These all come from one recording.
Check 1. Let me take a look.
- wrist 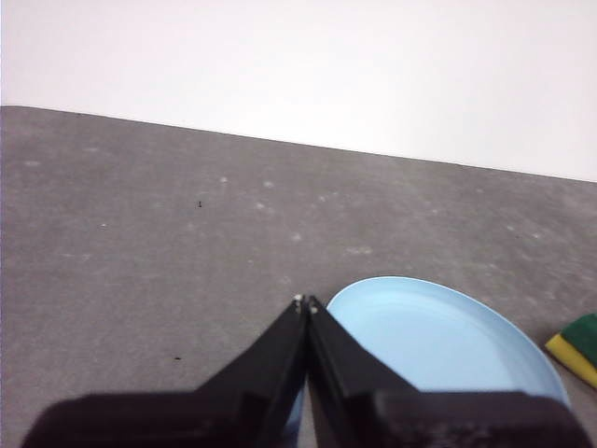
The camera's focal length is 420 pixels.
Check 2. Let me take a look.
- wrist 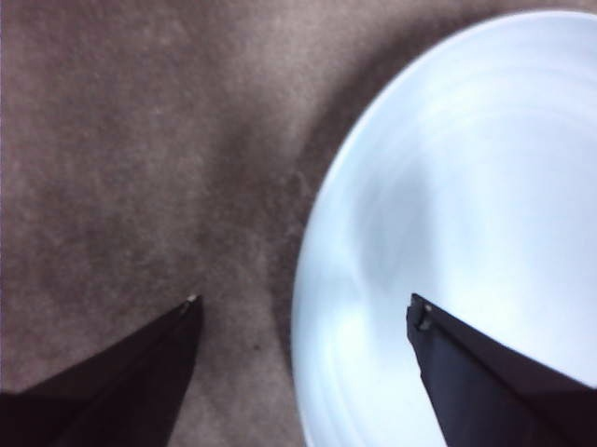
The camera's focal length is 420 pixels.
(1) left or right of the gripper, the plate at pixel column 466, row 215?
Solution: right
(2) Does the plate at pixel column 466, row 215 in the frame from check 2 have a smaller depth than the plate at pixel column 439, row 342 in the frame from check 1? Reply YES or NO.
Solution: YES
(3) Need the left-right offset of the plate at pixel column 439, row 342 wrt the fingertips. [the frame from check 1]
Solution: right by 124 millimeters
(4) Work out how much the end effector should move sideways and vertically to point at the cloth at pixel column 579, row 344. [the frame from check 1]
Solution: right by 256 millimeters / down by 173 millimeters
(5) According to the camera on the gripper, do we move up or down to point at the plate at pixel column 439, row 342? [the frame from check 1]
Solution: down
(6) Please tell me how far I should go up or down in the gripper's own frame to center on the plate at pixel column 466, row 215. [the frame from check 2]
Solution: up by 20 millimeters
